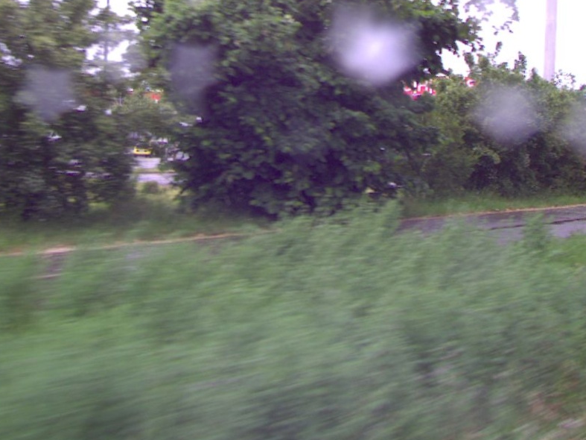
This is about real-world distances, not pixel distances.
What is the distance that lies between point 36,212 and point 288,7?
214 inches

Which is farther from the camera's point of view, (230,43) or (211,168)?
(211,168)

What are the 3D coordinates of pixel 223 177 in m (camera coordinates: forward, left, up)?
(12.64, 1.21, 0.70)

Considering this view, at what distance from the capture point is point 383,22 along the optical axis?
1314cm

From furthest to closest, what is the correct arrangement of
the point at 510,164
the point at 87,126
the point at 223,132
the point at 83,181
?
the point at 510,164 > the point at 223,132 > the point at 83,181 > the point at 87,126

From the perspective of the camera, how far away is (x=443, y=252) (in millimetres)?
6637

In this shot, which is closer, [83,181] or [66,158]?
[66,158]

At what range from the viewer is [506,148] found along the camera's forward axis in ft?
62.1

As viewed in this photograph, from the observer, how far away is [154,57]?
14.2 m

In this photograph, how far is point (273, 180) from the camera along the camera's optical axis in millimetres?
13026

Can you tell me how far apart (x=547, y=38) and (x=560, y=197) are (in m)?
44.0

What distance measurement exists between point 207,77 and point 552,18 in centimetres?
5343

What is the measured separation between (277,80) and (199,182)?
2.48m

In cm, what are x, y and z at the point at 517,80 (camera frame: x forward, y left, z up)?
(1936, -583, 352)

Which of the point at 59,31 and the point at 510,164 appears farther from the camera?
the point at 510,164

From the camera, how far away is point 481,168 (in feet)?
65.3

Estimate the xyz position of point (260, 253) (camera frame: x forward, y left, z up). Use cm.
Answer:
(692, 31, -30)

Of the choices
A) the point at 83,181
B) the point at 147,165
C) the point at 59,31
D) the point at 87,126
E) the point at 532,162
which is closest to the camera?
the point at 59,31

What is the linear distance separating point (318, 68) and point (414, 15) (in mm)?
2863

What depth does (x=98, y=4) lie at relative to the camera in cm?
1061

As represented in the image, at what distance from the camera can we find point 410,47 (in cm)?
1415

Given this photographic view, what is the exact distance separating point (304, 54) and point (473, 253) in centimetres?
737

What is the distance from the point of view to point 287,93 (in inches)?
516
